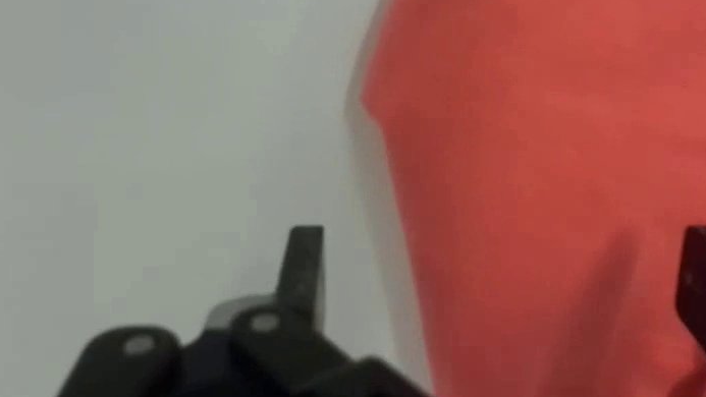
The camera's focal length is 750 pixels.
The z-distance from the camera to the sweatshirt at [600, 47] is 17 cm.
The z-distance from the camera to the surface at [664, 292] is 19 cm.
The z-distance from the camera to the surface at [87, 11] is 17 cm.
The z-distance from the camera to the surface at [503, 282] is 19 cm.
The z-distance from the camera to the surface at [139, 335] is 11 cm.
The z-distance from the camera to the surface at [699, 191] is 18 cm.
